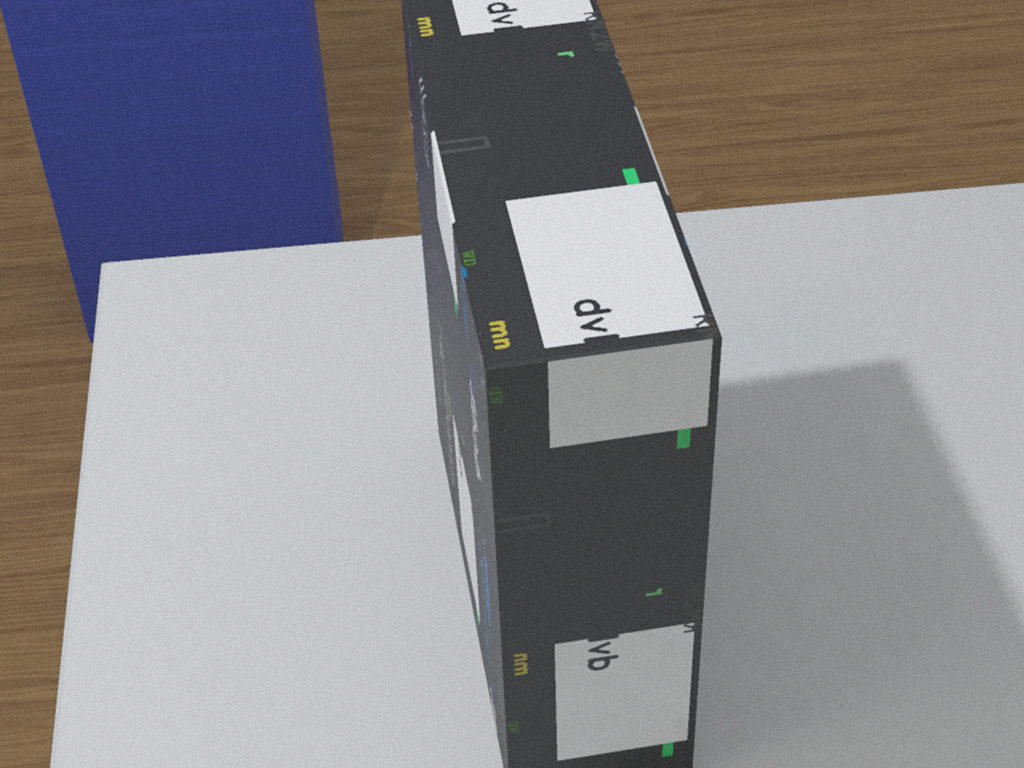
(1) What is the distance between the point at (x=493, y=242) and the point at (x=211, y=143), measured point to point? Report lengths in cm.
Solution: 144.0 centimeters
(2) From the viewpoint of this shot, is the point at (x=493, y=262) under 70 centimeters away?
Solution: yes
(3) What's the range from the camera to the point at (x=661, y=719)? Report lengths in cm.
Solution: 54.1 centimeters
(4) Depth of the point at (x=493, y=242) from the viewer? Report lengths in cm.
Solution: 46.1 centimeters
(5) What's the depth of the point at (x=499, y=89) in this frame? Report lengths in cm.
Solution: 51.0 centimeters
(6) What's the z-distance of the point at (x=553, y=244) from the camera? Report lengths in cm.
Solution: 46.0 centimeters
